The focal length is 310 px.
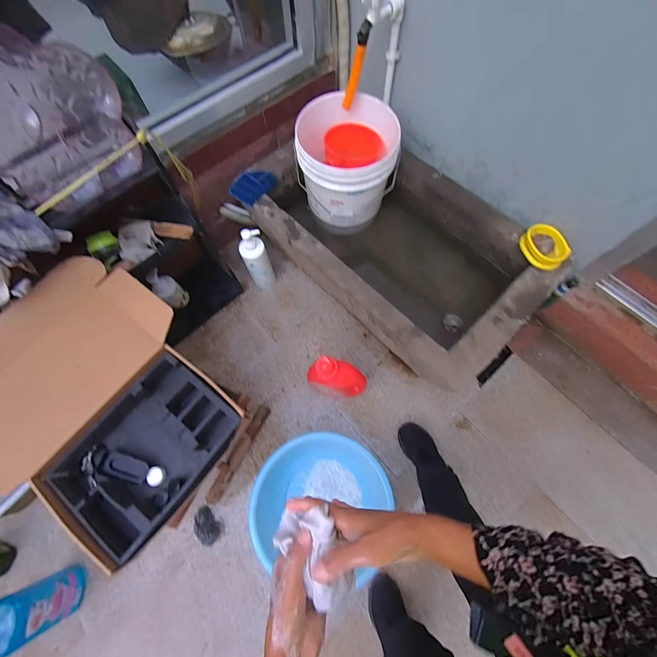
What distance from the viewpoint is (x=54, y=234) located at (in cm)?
65.2

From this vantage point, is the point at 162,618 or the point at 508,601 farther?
the point at 162,618

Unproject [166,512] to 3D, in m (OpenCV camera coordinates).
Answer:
(-0.325, 0.370, 0.623)

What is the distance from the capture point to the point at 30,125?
23.27 inches

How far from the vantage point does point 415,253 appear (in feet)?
3.518

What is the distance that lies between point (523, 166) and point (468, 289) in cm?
37.9

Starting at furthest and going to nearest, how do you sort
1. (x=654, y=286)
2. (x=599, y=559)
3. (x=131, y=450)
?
(x=654, y=286) > (x=131, y=450) > (x=599, y=559)

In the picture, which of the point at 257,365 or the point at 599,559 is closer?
the point at 599,559

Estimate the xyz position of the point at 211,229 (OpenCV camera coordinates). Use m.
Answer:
(-0.420, -0.355, 1.106)

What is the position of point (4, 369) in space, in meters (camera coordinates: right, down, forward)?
(-0.740, 0.094, 0.707)

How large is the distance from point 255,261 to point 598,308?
3.567 feet

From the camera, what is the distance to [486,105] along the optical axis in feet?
2.653

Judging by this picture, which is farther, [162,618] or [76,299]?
[162,618]

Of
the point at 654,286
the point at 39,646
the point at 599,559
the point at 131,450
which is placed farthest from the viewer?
the point at 654,286

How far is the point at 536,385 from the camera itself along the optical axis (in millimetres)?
1037

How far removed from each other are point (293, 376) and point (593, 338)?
97.4 centimetres

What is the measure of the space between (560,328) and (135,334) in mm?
1281

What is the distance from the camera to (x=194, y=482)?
63.4 cm

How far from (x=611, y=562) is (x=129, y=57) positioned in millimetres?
1946

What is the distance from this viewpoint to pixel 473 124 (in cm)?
86.4

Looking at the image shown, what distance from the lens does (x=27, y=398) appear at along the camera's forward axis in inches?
26.89

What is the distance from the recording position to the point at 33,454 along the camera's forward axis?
638 millimetres

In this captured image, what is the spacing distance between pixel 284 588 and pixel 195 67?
1.986 metres
